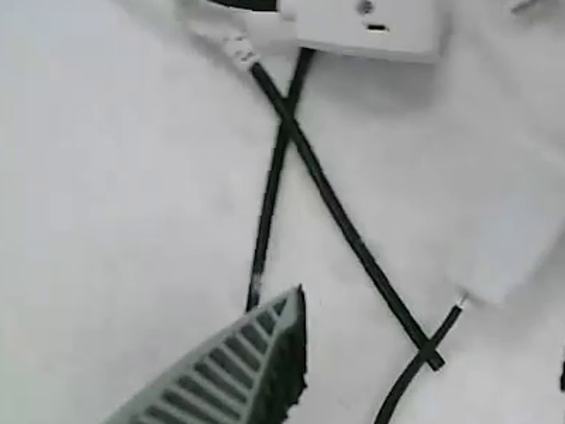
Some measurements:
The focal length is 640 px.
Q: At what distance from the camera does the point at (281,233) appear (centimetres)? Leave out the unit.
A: 22.6
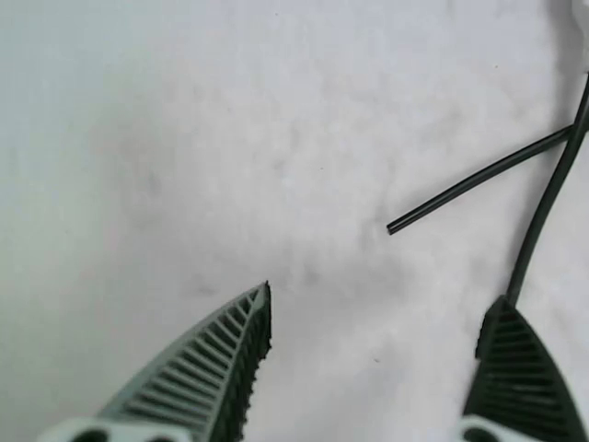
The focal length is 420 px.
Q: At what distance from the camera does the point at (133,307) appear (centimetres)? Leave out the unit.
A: 15.5
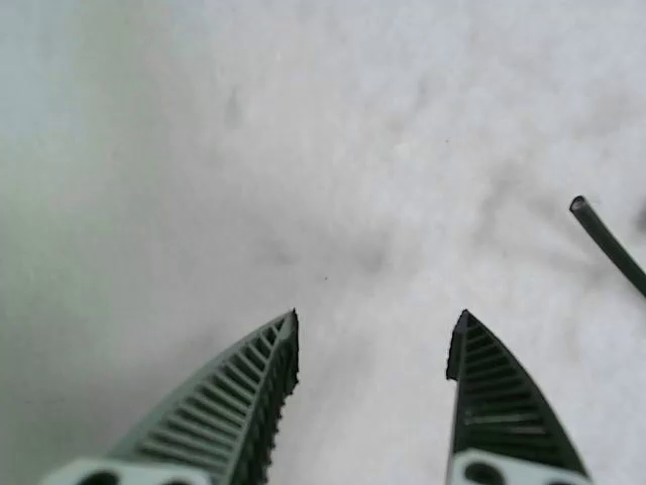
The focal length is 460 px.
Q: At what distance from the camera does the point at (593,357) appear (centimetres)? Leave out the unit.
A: 13.5
